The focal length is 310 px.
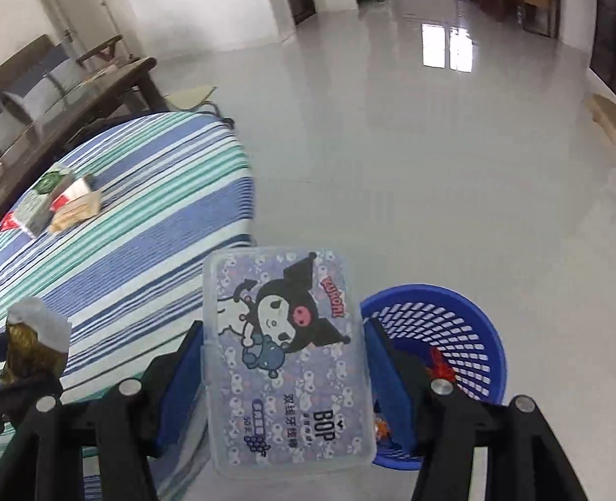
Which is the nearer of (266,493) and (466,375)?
(466,375)

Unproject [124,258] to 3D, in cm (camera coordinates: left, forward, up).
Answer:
(17.4, 25.2, -0.7)

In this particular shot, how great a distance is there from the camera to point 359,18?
7.691 ft

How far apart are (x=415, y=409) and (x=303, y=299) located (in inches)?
2.23

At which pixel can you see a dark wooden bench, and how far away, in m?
[51,120], 0.696 m

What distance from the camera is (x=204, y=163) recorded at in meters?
0.32

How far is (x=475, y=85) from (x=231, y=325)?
1735mm

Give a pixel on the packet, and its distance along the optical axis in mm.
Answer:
[31, 347], 97 mm

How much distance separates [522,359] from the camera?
0.54m

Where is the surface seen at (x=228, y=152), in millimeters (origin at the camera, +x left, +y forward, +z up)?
(87, 321, 110)

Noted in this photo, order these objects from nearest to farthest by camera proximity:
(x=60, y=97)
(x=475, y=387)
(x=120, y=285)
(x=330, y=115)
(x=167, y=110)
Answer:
1. (x=120, y=285)
2. (x=475, y=387)
3. (x=167, y=110)
4. (x=330, y=115)
5. (x=60, y=97)

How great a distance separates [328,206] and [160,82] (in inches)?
87.32

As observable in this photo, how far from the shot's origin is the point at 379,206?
2.852 ft

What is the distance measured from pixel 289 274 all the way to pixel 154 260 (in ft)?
0.60

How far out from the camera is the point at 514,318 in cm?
59.9

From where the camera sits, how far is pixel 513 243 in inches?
28.01

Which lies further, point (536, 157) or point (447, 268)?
point (536, 157)

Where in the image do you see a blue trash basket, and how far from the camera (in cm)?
(456, 318), 42.0 cm

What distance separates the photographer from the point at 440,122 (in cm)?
108.4

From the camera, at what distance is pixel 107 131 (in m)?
0.49
